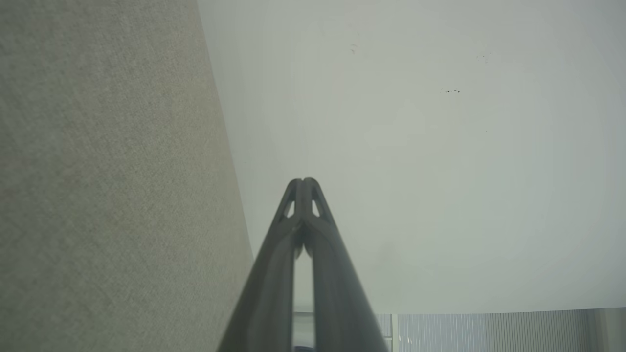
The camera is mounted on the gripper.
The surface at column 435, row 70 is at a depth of 560 millimetres.
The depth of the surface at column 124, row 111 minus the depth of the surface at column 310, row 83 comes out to -401 millimetres.
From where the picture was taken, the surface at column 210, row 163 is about 315 millimetres away.
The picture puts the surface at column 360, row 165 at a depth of 715 millimetres.
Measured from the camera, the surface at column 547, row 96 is 594 millimetres away.
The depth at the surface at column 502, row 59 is 545 millimetres.
